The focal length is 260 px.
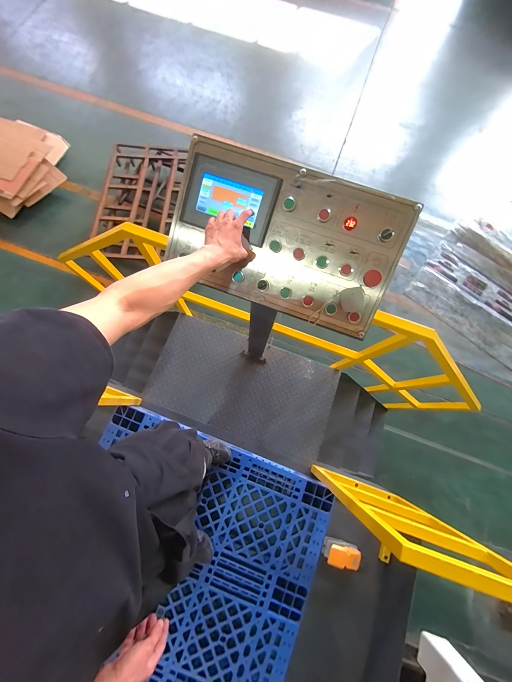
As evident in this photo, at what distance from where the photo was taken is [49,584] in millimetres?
207

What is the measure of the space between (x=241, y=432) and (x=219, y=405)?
0.222 meters

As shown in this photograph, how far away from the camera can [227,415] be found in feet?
5.633

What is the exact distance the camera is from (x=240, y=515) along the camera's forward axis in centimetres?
144.5

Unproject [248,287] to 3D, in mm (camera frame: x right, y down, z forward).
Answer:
(-19, -145, 710)

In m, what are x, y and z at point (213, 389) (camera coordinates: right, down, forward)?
(-0.279, 0.318, 1.750)

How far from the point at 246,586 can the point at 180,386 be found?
1.140 m

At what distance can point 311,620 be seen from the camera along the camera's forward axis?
5.103ft

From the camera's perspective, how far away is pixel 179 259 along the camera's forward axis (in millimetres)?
517

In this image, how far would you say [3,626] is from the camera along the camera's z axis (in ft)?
0.574

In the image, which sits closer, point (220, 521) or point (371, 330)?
point (220, 521)

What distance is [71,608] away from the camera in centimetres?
22.4

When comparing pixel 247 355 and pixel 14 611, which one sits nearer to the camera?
pixel 14 611

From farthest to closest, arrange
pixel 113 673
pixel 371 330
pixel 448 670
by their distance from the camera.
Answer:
pixel 371 330
pixel 448 670
pixel 113 673

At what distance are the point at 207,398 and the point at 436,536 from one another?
130.2 centimetres

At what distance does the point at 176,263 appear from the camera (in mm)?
503

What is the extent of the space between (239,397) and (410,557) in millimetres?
1190

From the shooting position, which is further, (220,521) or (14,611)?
(220,521)

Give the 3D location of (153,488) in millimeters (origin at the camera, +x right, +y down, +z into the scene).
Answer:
(-168, 242, 432)

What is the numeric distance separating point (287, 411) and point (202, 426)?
0.553 metres

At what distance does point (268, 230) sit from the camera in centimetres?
67.4

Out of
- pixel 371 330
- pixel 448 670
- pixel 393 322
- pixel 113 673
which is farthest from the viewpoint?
pixel 371 330

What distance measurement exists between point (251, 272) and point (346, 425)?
160.0 cm
